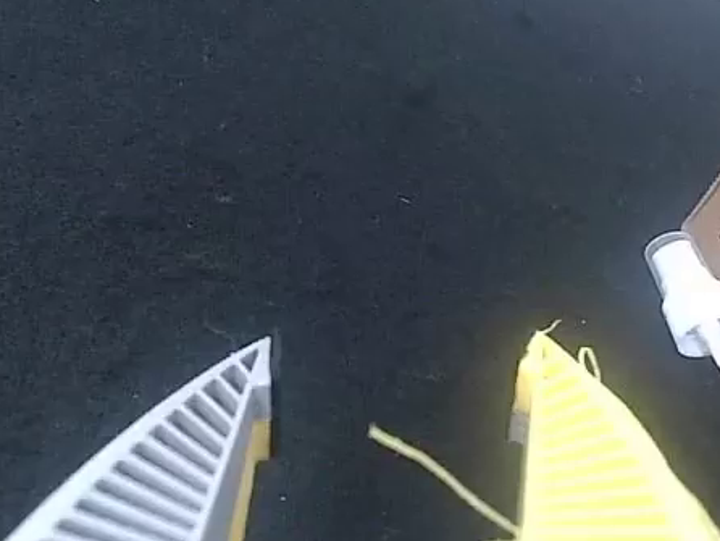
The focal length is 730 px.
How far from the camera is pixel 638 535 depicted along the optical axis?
91 millimetres

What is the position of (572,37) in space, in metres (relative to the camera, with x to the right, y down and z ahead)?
(0.105, -0.115, 0.362)

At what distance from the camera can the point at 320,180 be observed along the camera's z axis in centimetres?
26.7

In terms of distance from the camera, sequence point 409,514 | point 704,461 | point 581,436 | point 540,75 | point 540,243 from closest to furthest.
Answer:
point 581,436, point 409,514, point 704,461, point 540,243, point 540,75

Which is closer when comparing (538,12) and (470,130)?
(470,130)

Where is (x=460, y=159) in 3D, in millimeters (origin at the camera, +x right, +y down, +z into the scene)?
(40, -44, 289)

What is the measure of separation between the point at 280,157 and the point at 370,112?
4.8cm

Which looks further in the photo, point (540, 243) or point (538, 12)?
point (538, 12)

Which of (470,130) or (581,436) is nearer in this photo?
(581,436)

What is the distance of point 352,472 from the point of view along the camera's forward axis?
20.1 cm

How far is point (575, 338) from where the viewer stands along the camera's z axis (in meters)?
0.244

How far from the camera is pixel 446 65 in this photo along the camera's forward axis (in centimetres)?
32.8

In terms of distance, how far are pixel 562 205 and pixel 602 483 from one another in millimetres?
196

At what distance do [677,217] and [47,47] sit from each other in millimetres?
256

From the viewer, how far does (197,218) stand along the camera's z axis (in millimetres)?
245

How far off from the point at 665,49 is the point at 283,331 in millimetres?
267

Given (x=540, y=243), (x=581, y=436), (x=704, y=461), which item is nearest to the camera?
(x=581, y=436)

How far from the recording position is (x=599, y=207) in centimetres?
28.6

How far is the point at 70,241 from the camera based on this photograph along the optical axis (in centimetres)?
23.1

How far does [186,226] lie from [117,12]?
12.3 centimetres

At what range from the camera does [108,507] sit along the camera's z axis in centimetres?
7.8

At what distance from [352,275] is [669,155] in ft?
0.531

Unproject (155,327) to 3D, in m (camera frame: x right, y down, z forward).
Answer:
(-0.060, 0.017, 0.217)
